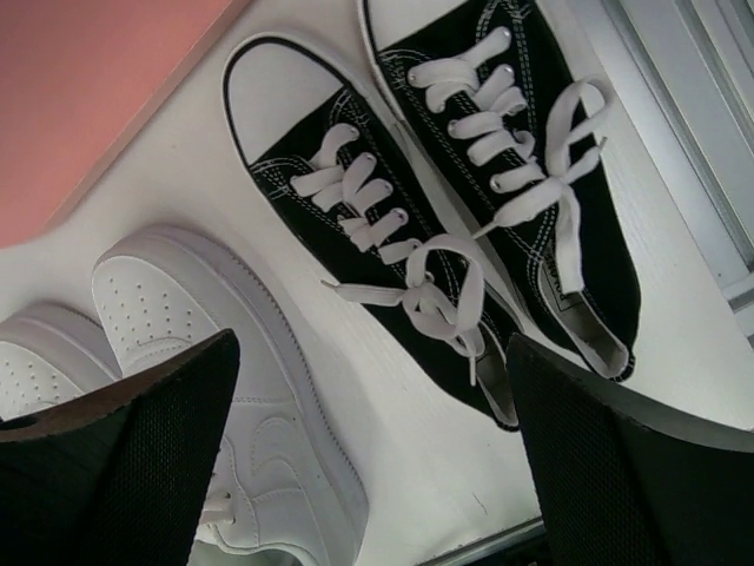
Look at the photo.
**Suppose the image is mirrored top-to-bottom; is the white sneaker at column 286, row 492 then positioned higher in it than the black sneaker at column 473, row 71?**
yes

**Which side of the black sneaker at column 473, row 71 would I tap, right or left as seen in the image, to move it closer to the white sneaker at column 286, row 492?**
right

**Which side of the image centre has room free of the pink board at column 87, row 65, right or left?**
right

